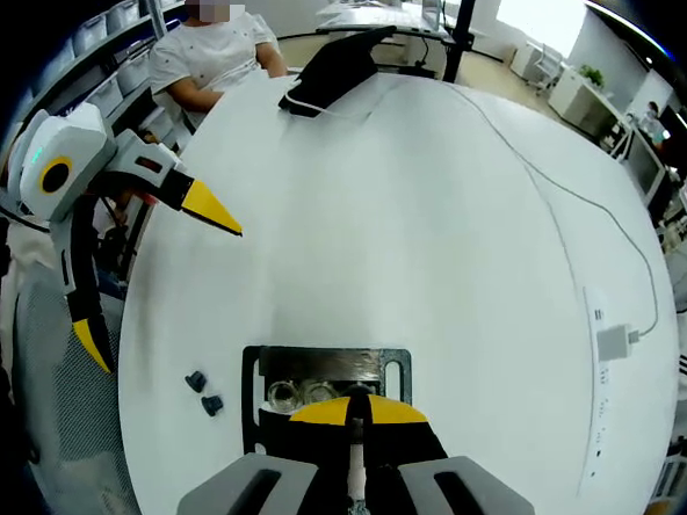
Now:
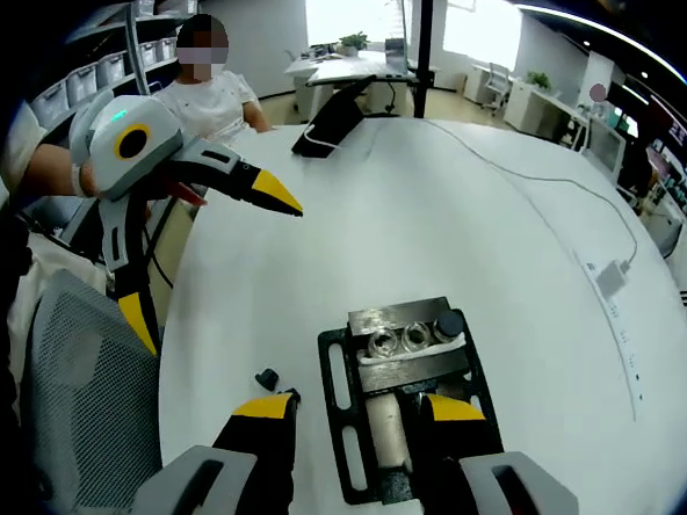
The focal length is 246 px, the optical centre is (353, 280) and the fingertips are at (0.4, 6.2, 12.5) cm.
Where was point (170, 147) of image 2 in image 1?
[100, 162]
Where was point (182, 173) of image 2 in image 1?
[121, 182]
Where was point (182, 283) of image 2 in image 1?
[144, 260]
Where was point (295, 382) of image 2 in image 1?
[221, 387]
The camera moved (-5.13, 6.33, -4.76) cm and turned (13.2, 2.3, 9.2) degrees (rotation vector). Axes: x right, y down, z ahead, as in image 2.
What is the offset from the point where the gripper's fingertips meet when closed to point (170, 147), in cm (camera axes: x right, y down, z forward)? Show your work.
Same point in image 1: (100, 162)
Lens distortion: large, but it has little effect on this depth
Corrected for the turn = (100, 162) rotated by (-13.2, -2.3, -9.2) degrees = (85, 263)
Parallax in y = 263 - 147 = 116 px
Pixels from centre = 263 - 280 = -17 px
Depth = (focal length * move down - pixels from centre * move ahead) / parallax = (246 * 6.33 - (-17) * (-4.76)) / 116 = (1557.18 - 80.92) / 116 = 1476.26 / 116 = 12.7 cm
Right of the camera ≈ -13.9 cm
Down from the camera ≈ -10.1 cm
From the fingertips = (right, down, depth) - fingertips = (-13.9, -10.1, 12.7) - (0.4, 6.2, 12.5) = (-14.3, -16.3, 0.2) cm
Is that point where the fingertips would close? no
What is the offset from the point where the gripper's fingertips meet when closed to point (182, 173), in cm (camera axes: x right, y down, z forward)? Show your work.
Same point in image 1: (121, 182)
Lens distortion: large, but it has little effect on this depth
Corrected for the turn = (121, 182) rotated by (-13.2, -2.3, -9.2) degrees = (105, 278)
Parallax in y = 278 - 173 = 105 px
Pixels from centre = 278 - 280 = -2 px
Depth = (focal length * move down - pixels from centre * move ahead) / parallax = (246 * 6.33 - (-2) * (-4.76)) / 105 = (1557.18 - 9.52) / 105 = 1547.66 / 105 = 14.7 cm
Right of the camera ≈ -13.6 cm
Down from the camera ≈ -8.5 cm
From the fingertips = (right, down, depth) - fingertips = (-13.6, -8.5, 14.7) - (0.4, 6.2, 12.5) = (-14.0, -14.7, 2.2) cm
Is that point where the fingertips would close? no
